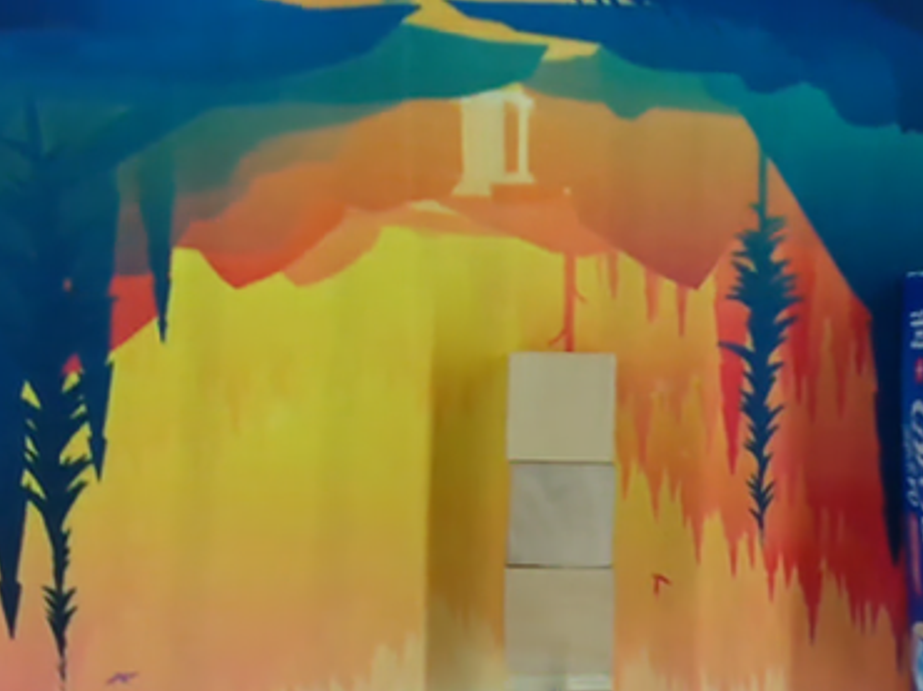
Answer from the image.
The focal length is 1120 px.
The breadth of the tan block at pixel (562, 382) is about 2.8 cm.
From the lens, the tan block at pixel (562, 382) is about 30.3 cm away.
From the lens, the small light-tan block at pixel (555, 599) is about 30.5 cm away.
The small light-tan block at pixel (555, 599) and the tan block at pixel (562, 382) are 5.9 cm apart.
